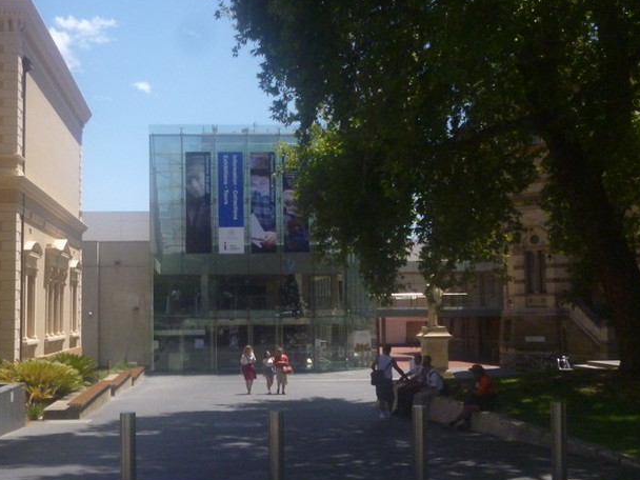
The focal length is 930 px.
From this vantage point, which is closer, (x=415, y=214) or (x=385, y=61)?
(x=385, y=61)

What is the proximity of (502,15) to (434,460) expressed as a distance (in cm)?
674

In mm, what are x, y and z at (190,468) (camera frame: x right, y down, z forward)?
(-1724, 3042, 12205)

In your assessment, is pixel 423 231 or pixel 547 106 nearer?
pixel 547 106

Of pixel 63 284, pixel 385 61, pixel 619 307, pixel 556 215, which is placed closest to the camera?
pixel 385 61

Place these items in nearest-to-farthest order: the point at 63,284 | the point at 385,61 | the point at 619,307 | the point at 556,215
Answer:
the point at 385,61
the point at 619,307
the point at 556,215
the point at 63,284

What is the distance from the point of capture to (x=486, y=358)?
5152 cm

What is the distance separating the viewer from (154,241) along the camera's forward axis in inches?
1775

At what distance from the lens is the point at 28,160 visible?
2936cm

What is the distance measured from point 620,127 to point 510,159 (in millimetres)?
3800

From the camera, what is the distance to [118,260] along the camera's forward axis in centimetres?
4726

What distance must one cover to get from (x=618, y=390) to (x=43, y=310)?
20.6m

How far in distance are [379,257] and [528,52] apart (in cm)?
515

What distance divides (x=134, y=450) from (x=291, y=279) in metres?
36.0

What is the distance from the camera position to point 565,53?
17.8 m

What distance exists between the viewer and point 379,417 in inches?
818

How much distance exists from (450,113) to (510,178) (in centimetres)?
642

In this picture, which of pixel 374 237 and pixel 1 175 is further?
pixel 1 175

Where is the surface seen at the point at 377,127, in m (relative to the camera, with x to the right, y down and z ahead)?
(0.92, -1.80, 15.09)

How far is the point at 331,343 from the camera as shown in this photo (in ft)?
152

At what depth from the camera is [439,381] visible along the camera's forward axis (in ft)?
65.9

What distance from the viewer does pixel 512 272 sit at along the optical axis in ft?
146

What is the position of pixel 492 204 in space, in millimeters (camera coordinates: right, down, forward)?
(3678, -754, 20259)
